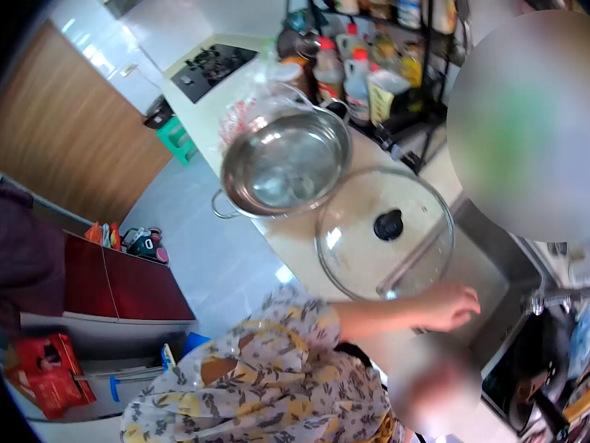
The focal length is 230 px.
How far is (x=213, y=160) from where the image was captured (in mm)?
690

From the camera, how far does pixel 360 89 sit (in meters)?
0.439

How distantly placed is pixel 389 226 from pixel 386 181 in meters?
0.143

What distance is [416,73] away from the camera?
1.069 ft

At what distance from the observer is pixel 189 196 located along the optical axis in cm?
201.5

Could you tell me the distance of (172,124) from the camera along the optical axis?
1742mm

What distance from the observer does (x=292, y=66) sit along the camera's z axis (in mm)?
517

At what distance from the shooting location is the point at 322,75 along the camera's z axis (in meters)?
0.476

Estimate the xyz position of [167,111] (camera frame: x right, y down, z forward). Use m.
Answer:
(-1.172, -0.986, 1.629)

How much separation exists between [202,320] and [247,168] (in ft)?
4.349

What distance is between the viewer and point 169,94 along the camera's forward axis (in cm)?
109.0

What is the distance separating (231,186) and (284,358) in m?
0.439

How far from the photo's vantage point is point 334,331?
27.1 centimetres

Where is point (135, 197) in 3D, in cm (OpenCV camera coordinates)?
(-183.5, -27.9, 211.4)

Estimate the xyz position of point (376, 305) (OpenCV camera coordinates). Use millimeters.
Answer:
(118, 124, 301)

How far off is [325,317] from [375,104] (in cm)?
42.5

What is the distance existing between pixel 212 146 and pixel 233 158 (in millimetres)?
199
